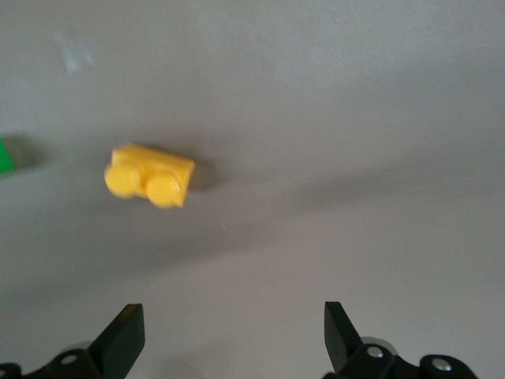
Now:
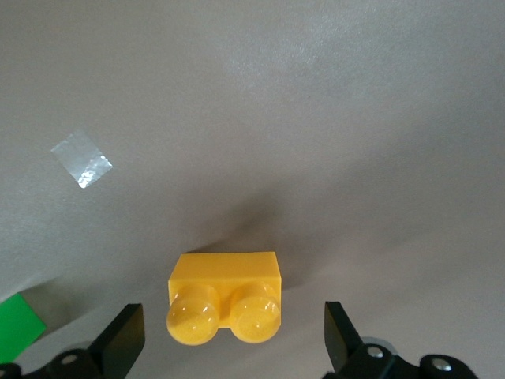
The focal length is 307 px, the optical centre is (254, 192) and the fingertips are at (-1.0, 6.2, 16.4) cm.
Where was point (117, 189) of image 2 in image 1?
[93, 82]
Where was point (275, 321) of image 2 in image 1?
[176, 196]
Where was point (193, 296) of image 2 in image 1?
[127, 165]
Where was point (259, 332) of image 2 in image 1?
[162, 197]
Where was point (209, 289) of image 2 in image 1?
[139, 164]
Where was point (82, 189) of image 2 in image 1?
[66, 74]
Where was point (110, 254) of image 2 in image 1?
[76, 126]
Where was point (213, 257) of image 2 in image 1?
[149, 149]
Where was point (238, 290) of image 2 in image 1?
[159, 172]
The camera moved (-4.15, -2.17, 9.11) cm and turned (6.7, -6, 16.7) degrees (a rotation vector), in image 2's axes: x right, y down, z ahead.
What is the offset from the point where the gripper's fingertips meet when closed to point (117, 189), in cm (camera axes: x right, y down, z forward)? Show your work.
Same point in image 1: (93, 82)
Lens distortion: small
Without the rotation = (93, 82) rotated by (-6.7, 6, -16.7) degrees = (117, 167)
Shift in y = 167 - 189 = -22 px
Pixels from centre = 167 - 192 = -25 px
Depth = (focal length × move down - pixels from centre × move ahead) / shift = (307 × (-2.17) - (-25) × 9.11) / (-22) = (-666.19 - (-227.75)) / (-22) = -438.44 / (-22) = 19.9 cm
Right of the camera = (x - centre x) × depth / focal length = (117 - 254) × 19.9 / 307 = -8.9 cm
Down from the camera = (y - centre y) × depth / focal length = (189 - 192) × 19.9 / 307 = -0.2 cm
From the fingertips = (right, down, depth) - fingertips = (-8.9, -0.2, 19.9) - (-1.0, 6.2, 16.4) = (-7.9, -6.4, 3.5) cm
Between the fingers? no
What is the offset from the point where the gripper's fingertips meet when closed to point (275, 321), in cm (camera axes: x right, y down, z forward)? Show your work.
Same point in image 1: (176, 196)
Lens distortion: small
Without the rotation = (176, 196) rotated by (-6.7, 6, -16.7) degrees = (218, 249)
Shift in y = 249 - 321 = -72 px
Pixels from centre = 249 - 192 = 57 px
Depth = (focal length × move down - pixels from centre × move ahead) / shift = (307 × (-2.17) - 57 × 9.11) / (-72) = (-666.19 - 519.27) / (-72) = -1185.46 / (-72) = 16.5 cm
Right of the camera = (x - centre x) × depth / focal length = (275 - 254) × 16.5 / 307 = 1.1 cm
Down from the camera = (y - centre y) × depth / focal length = (321 - 192) × 16.5 / 307 = 6.9 cm
From the fingertips = (right, down, depth) - fingertips = (1.1, 6.9, 16.5) - (-1.0, 6.2, 16.4) = (2.1, 0.7, 0.1) cm
Between the fingers? maybe
